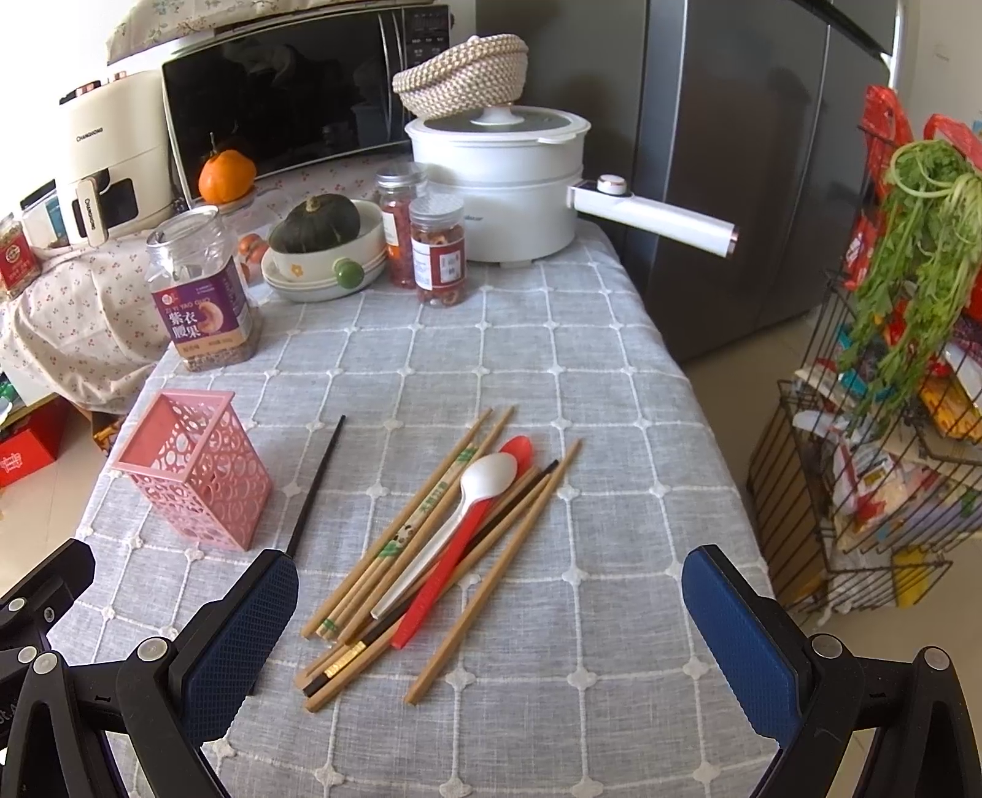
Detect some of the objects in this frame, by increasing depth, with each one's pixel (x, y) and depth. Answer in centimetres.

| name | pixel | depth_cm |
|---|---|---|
| wooden chopstick | [377, 639] | 25.2 |
| wooden chopstick | [348, 634] | 25.2 |
| black chopstick | [393, 616] | 26.3 |
| wooden chopstick | [323, 611] | 26.4 |
| wooden chopstick | [488, 584] | 27.9 |
| pink plastic basket | [189, 453] | 31.1 |
| white plastic spoon | [489, 476] | 33.3 |
| clear plastic jar | [198, 293] | 37.9 |
| woven basket | [478, 72] | 42.2 |
| clear plastic jar | [398, 184] | 44.8 |
| clear plastic jar | [437, 232] | 45.2 |
| orange pumpkin | [228, 175] | 45.6 |
| white electric pot | [517, 171] | 47.0 |
| dark green pumpkin | [325, 221] | 48.4 |
| white bowl | [307, 269] | 48.5 |
| white bowl | [326, 290] | 50.2 |

